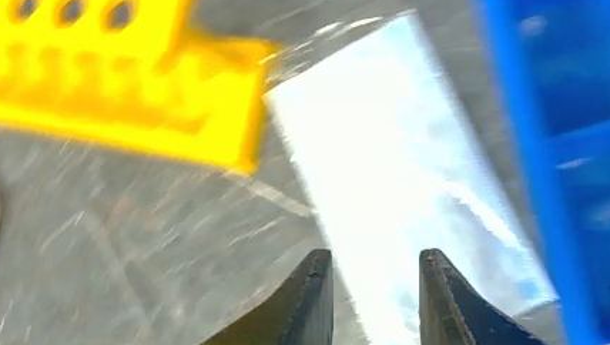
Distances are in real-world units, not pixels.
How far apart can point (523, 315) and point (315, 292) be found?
0.693 ft

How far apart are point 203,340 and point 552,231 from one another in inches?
8.83

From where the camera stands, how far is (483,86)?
1.046 ft

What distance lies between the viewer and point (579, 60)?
0.296 m

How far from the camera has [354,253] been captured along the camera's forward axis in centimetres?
33.1

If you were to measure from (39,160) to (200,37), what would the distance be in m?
0.183

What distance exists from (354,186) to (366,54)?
75 mm

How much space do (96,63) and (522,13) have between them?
26.6 centimetres

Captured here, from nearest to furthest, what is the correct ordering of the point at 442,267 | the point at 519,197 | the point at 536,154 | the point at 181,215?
the point at 442,267, the point at 536,154, the point at 519,197, the point at 181,215

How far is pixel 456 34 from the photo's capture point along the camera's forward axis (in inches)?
13.02

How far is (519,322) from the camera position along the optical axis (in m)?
0.288

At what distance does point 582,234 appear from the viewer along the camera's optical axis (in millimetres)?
278

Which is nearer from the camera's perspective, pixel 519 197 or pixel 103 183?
pixel 519 197

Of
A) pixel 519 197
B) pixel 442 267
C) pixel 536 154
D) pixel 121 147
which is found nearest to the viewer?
pixel 442 267

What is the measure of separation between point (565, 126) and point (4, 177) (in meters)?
0.372

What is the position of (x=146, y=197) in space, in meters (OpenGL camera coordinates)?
(-0.097, -0.016, -0.399)

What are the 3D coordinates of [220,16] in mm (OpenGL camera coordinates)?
(-52, 98, -401)

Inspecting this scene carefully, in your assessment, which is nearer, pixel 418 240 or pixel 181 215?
pixel 418 240

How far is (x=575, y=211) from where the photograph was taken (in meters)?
0.281

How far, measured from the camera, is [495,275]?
11.67 inches

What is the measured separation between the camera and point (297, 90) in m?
0.362

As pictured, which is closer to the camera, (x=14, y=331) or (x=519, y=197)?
(x=519, y=197)

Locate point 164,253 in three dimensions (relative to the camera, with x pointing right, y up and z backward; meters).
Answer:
(-0.083, -0.049, -0.386)
